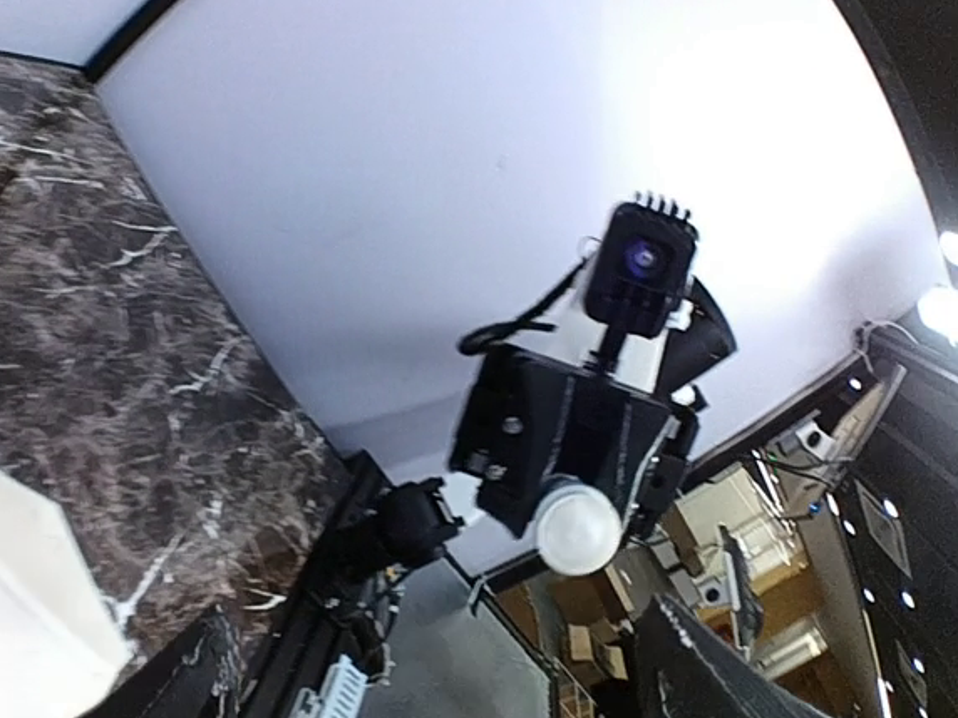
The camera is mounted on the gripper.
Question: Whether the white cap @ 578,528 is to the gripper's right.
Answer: Yes.

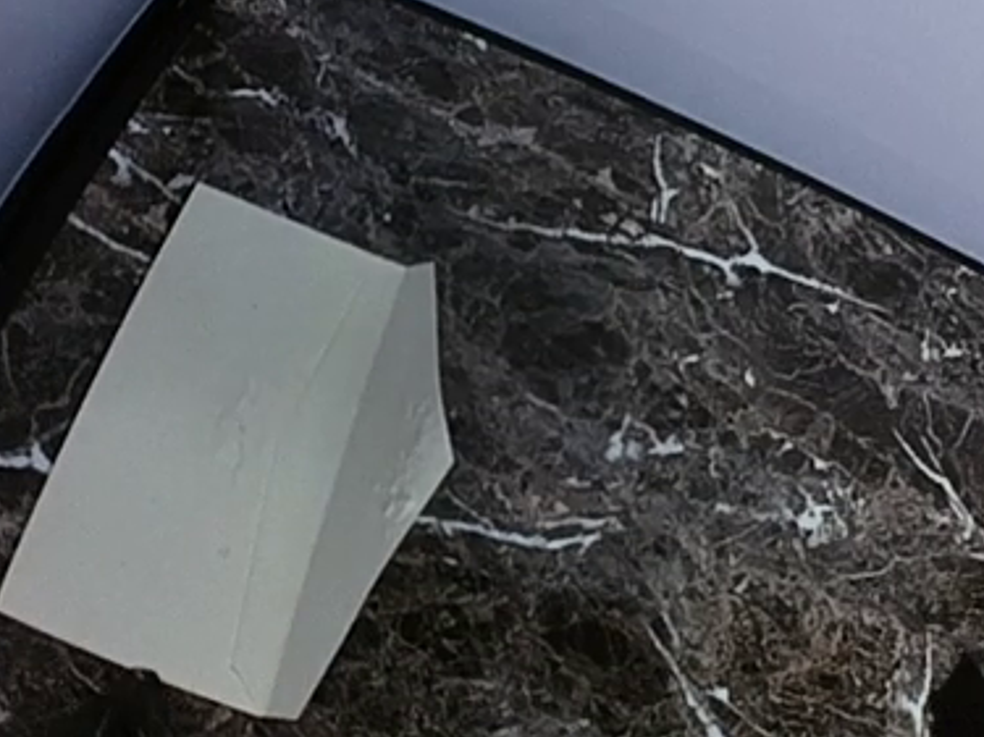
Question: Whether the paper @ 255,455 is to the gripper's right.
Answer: No.

